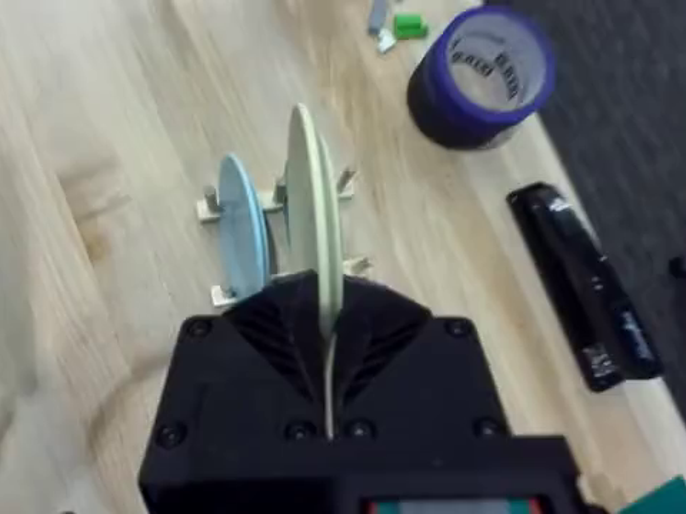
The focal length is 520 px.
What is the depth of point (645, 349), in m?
0.391
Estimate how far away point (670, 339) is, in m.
1.420
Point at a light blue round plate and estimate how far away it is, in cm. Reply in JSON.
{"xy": [240, 226], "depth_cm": 34.8}
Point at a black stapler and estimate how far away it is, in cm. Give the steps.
Location: (575, 286)
Endpoints: (542, 183), (626, 380)
Span in pixels = √((626 − 542)² + (380 − 183)²) = 214 px
True span ≈ 16.9 cm
Distance = focal length × true span ÷ span in pixels = 520 × 16.9 ÷ 214 = 41.1 cm
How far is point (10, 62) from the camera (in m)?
0.416
